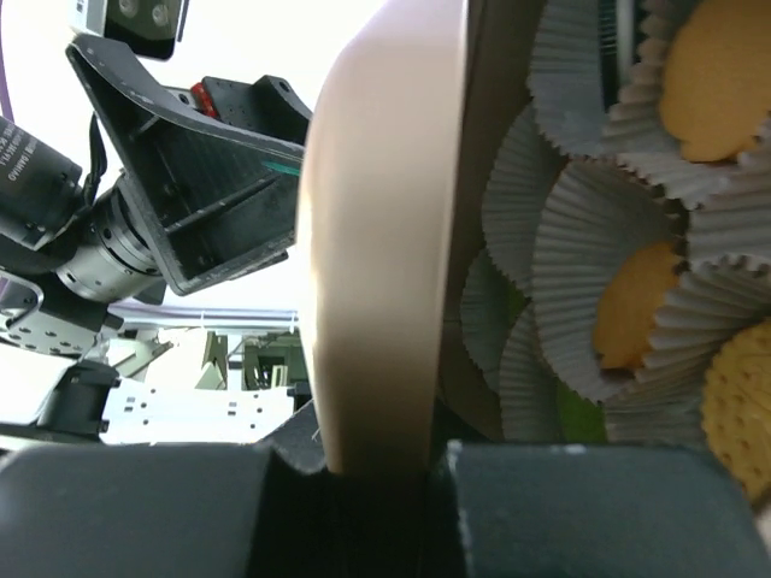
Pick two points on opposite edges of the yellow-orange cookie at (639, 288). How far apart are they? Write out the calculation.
Physical size ≈ 3.8 cm
Edge pixels: (606, 368), (658, 243)
Apparent size = √((658 - 606)² + (368 - 243)²) = 135 px
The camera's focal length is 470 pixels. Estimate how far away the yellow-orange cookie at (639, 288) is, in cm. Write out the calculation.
Depth = focal length × physical size / apparent size = 470 × 3.8 / 135 = 13.2 cm
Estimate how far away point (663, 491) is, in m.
0.032
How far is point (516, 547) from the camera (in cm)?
3.5
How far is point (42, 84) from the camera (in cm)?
53.1
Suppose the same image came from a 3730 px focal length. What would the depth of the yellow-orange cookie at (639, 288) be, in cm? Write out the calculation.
Depth = focal length × physical size / apparent size = 3730 × 3.8 / 135 = 105.0 cm
